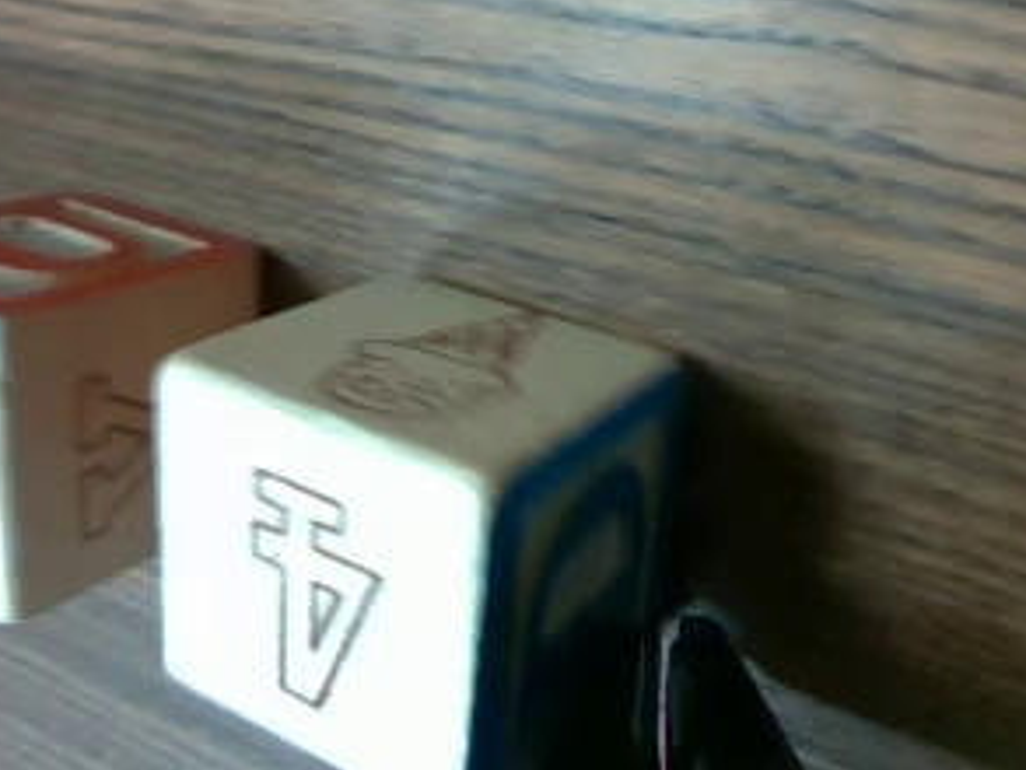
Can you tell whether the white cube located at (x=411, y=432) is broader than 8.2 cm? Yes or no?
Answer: no
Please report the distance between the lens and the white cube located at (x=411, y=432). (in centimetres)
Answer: Estimated at 7.8 cm.
